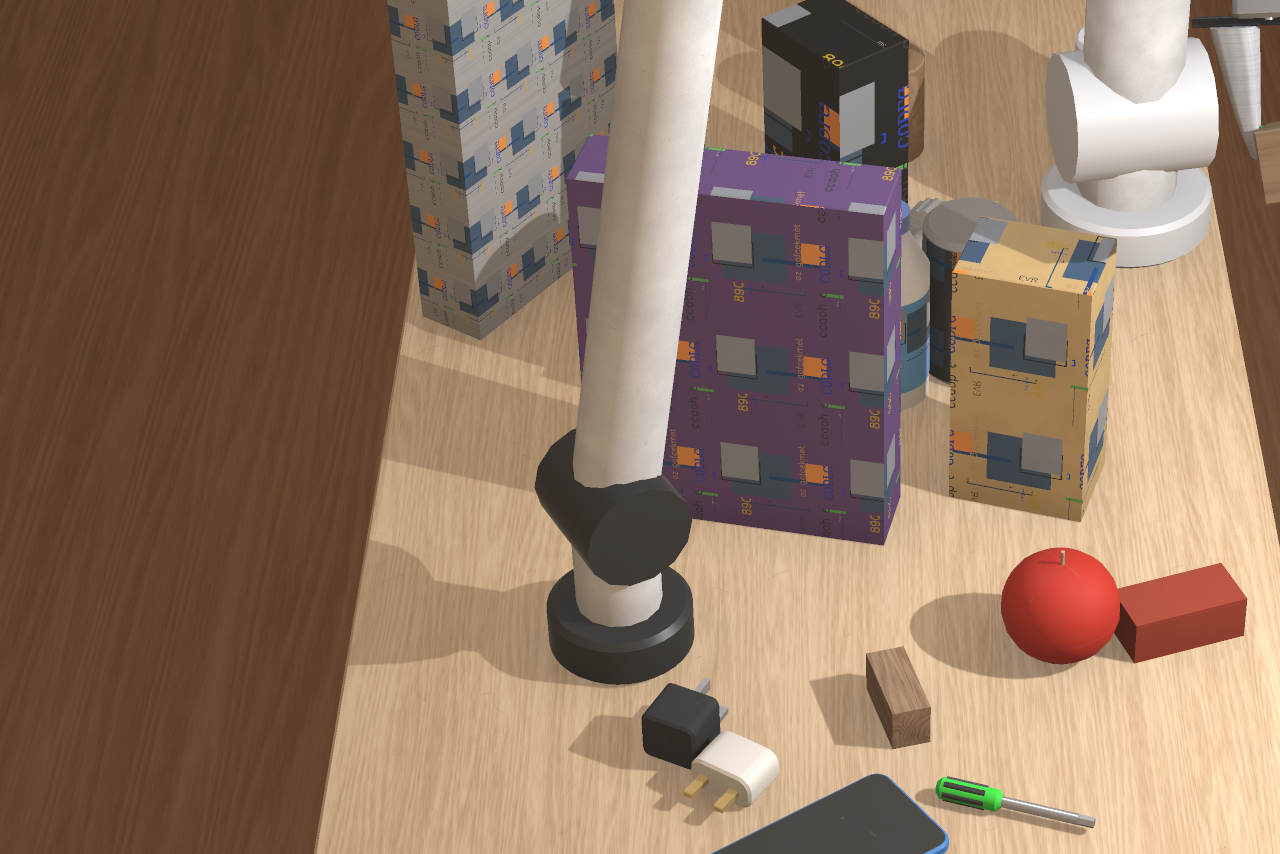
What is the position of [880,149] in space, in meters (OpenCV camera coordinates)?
(0.178, -0.206, 2.312)

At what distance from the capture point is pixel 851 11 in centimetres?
230.7

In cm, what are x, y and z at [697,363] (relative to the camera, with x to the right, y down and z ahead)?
(3.7, -4.1, 201.5)

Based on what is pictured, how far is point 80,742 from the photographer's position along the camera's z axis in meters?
3.081

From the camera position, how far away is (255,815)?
2988 mm

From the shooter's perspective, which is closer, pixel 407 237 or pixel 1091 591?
pixel 1091 591

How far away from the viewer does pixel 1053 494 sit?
6.790 ft

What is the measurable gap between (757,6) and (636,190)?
880mm

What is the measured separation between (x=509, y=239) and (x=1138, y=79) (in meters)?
0.465

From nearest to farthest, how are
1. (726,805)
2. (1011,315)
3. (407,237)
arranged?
(726,805), (1011,315), (407,237)

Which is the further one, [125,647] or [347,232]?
[347,232]

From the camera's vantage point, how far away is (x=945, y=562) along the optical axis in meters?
2.051

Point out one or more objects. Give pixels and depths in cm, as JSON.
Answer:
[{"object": "block", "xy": [898, 697], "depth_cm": 190.7}]

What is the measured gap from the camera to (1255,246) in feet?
11.990

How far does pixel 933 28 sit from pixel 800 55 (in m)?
0.339

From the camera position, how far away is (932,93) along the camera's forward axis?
2.509 m

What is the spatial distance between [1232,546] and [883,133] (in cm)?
44.3

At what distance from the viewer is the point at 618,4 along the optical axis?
264.6 cm
